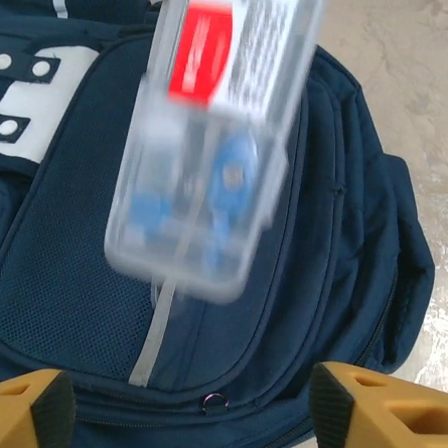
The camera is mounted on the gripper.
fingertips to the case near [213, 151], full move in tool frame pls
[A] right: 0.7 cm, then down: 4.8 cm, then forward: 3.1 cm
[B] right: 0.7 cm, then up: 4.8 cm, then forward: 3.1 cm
[B]

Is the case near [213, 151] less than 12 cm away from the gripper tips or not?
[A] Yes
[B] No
[A]

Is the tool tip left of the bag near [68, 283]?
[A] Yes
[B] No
[B]

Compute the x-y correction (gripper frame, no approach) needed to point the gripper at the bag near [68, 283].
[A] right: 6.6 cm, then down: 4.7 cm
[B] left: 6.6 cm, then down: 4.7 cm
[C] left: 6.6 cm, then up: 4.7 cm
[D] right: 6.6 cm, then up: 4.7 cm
[B]

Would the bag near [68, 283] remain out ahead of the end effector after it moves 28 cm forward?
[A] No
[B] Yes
[A]

